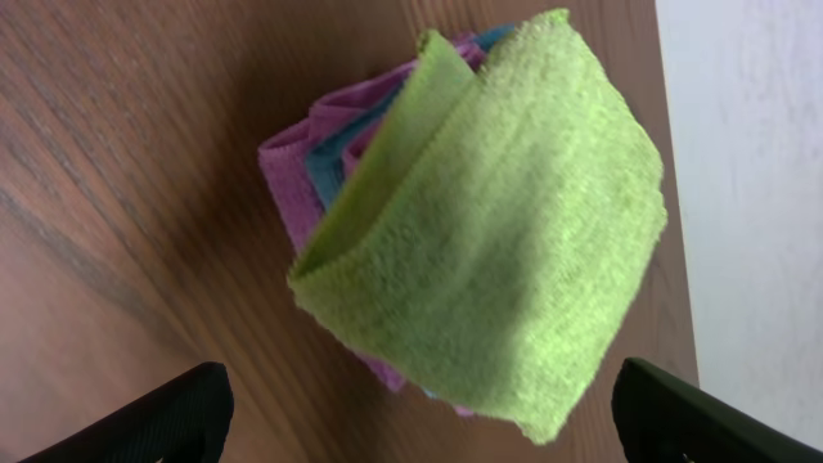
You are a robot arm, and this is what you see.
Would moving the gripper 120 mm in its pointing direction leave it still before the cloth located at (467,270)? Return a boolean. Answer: False
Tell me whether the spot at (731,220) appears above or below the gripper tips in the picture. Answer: Above
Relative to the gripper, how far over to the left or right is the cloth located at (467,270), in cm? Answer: 1.8 cm to the right
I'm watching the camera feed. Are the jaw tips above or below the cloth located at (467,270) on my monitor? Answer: Below
